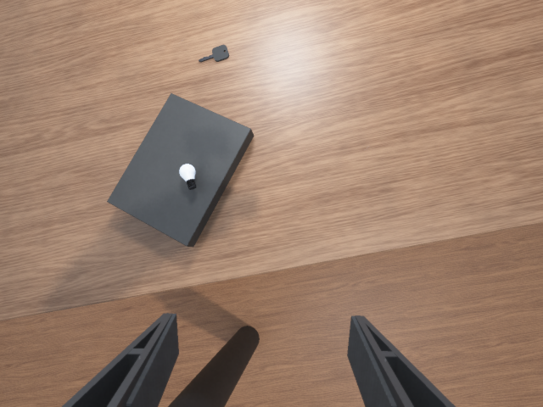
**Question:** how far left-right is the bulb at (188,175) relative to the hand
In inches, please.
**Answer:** Left by 4.3 in

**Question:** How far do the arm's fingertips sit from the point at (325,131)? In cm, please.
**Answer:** 38.4 cm

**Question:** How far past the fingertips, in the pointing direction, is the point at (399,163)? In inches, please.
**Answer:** 13.0 in

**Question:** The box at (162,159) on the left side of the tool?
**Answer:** Yes

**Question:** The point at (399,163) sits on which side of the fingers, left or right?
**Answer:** Right

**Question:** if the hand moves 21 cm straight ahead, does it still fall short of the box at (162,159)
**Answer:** Yes

